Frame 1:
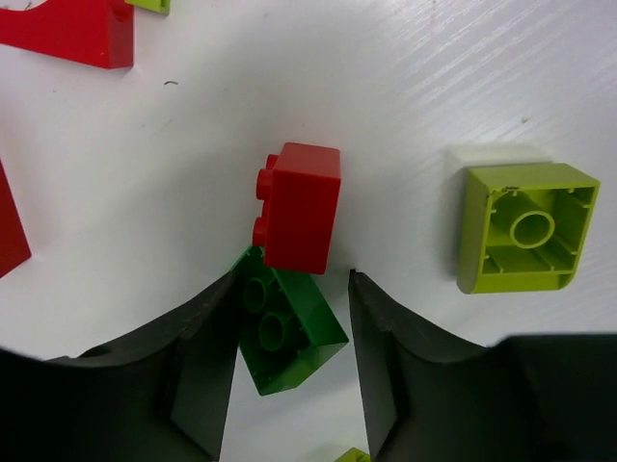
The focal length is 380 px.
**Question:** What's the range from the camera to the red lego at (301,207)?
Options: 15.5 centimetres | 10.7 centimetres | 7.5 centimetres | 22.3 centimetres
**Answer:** 10.7 centimetres

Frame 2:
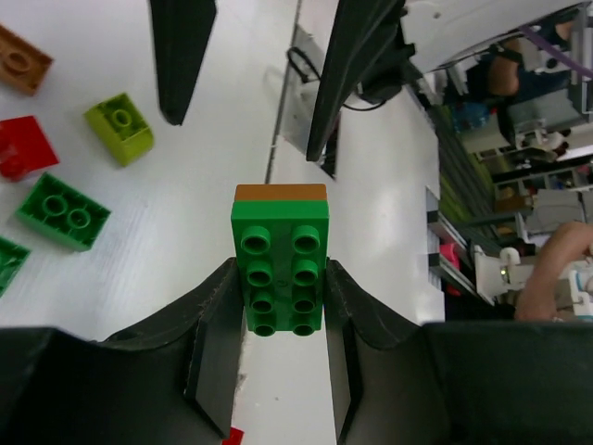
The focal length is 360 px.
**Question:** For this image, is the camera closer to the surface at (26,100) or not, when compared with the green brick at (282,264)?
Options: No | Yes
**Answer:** No

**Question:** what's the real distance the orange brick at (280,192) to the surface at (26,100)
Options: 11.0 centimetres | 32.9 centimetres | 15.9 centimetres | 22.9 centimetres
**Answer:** 22.9 centimetres

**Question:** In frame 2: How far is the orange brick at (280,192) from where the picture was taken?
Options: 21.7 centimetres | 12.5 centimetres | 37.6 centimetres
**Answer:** 12.5 centimetres

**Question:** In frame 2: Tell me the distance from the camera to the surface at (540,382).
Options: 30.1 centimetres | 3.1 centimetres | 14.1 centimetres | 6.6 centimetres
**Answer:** 3.1 centimetres

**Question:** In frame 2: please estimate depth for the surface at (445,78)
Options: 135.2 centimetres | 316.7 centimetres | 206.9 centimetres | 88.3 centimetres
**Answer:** 135.2 centimetres

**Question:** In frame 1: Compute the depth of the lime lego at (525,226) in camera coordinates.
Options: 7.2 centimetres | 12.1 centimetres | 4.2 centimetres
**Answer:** 12.1 centimetres

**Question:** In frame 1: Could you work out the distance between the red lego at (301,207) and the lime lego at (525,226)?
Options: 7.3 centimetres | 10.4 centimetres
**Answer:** 7.3 centimetres

